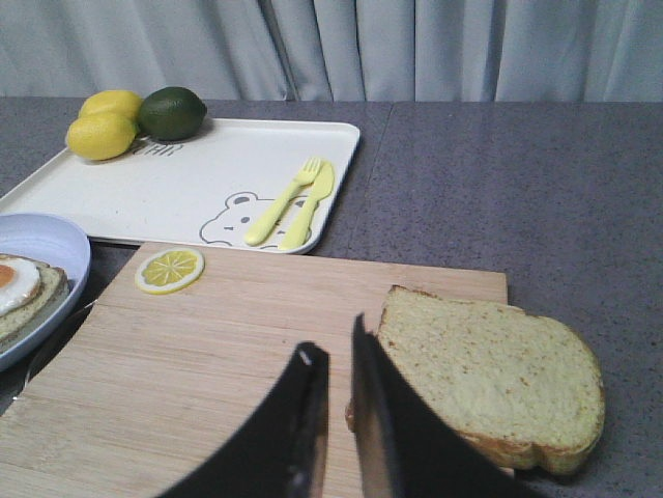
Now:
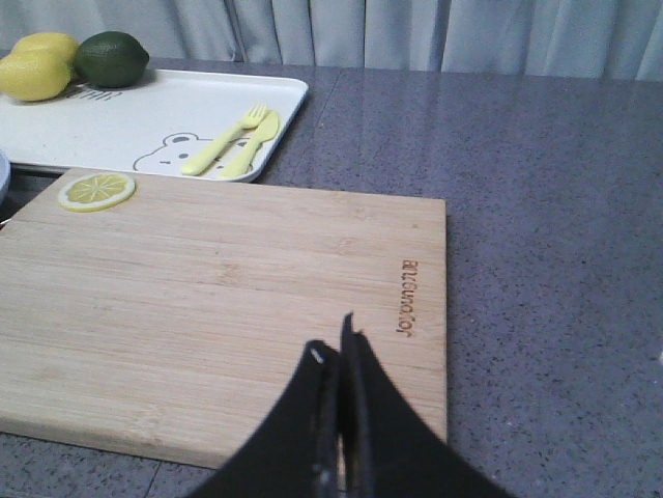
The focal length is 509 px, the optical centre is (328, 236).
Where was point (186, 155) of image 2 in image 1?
[248, 218]
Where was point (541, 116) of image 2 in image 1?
[603, 155]
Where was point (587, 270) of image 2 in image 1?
[657, 353]
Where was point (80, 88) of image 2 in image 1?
[144, 142]
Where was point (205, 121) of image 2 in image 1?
[263, 177]
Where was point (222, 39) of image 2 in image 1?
[273, 79]
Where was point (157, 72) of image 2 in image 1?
[214, 121]
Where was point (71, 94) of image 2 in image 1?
[137, 150]
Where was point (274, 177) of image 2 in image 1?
[332, 242]
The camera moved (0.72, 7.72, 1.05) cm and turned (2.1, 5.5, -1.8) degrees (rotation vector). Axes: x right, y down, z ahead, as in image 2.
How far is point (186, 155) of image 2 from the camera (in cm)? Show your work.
Match in image 1: (248, 218)
Lens distortion: small
Corrected for the turn = (248, 218) rotated by (-2.1, -5.5, 1.8) degrees = (197, 233)
Shift in y = 233 - 155 = 78 px
Pixels from centre = 233 - 236 = -3 px
Depth = (focal length * move down - pixels from centre * move ahead) / shift = (509 * 7.72 - (-3) * 1.05) / 78 = (3929.48 - (-3.15)) / 78 = 3932.63 / 78 = 50.4 cm
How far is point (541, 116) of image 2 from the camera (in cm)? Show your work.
Match in image 1: (603, 155)
Lens distortion: small
Corrected for the turn = (603, 155) rotated by (-2.1, -5.5, 1.8) degrees = (544, 185)
Shift in y = 185 - 116 = 69 px
Pixels from centre = 185 - 236 = -51 px
Depth = (focal length * move down - pixels from centre * move ahead) / shift = (509 * 7.72 - (-51) * 1.05) / 69 = (3929.48 - (-53.55)) / 69 = 3983.03 / 69 = 57.7 cm
